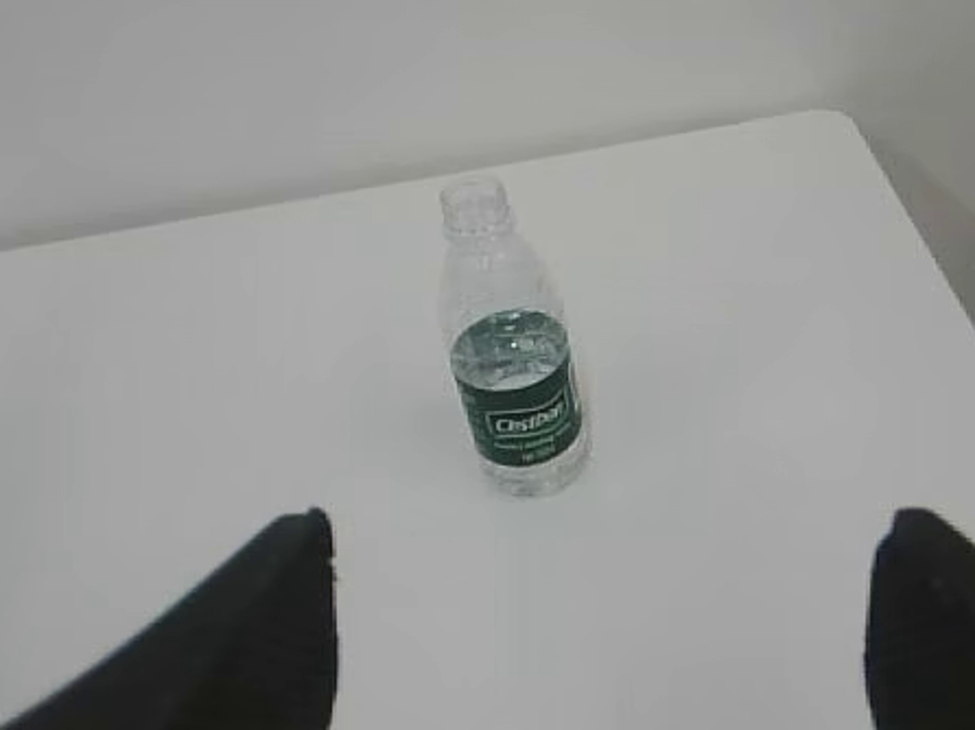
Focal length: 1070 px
Would a 60 centimetres advance of the TCP along its approach vector fall short of the bottle seen at (514, 366)? True or false?
false
Tell me whether the bottle seen at (514, 366) is left or right of the end effector.
left
